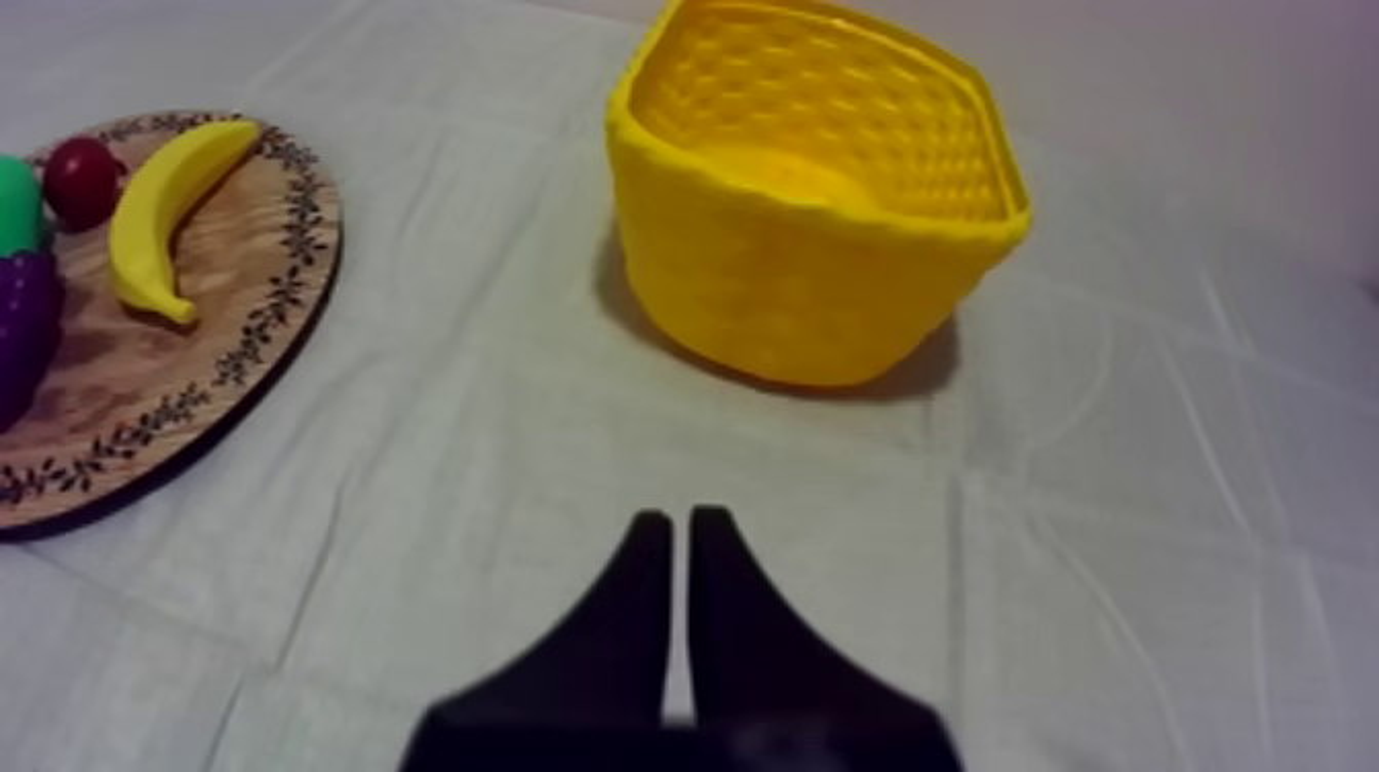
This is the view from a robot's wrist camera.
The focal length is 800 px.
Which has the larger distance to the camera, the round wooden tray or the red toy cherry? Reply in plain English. The red toy cherry.
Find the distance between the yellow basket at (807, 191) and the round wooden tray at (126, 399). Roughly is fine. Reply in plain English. Best guess: 383 mm.
